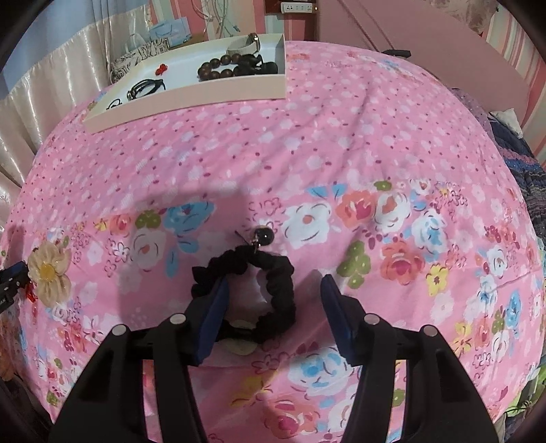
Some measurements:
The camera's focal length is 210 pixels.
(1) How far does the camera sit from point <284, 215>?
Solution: roughly 5.9 in
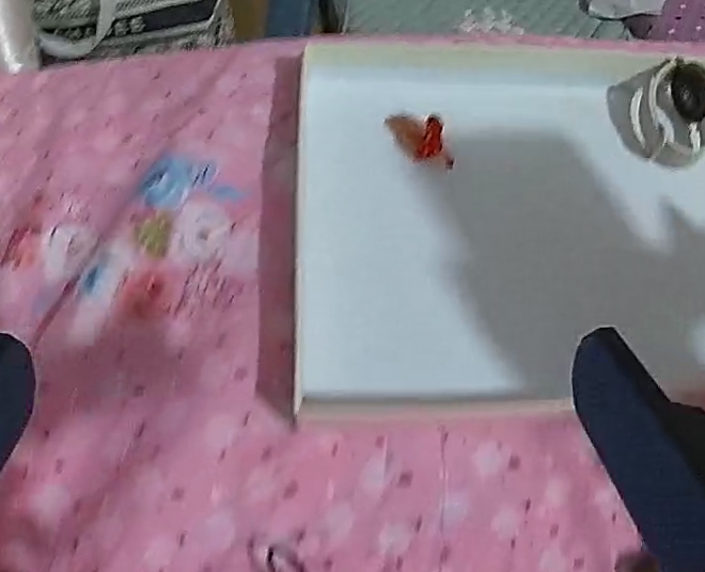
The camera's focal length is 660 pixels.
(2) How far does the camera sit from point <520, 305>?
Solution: roughly 13.7 in
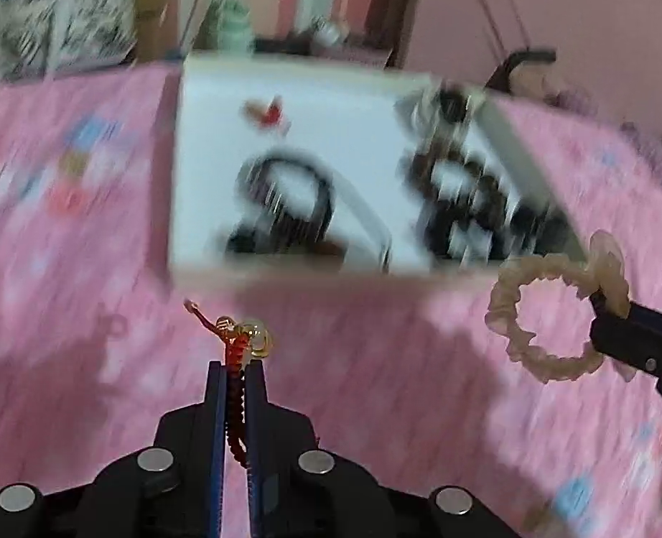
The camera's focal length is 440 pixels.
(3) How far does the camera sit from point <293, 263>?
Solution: roughly 11.2 in
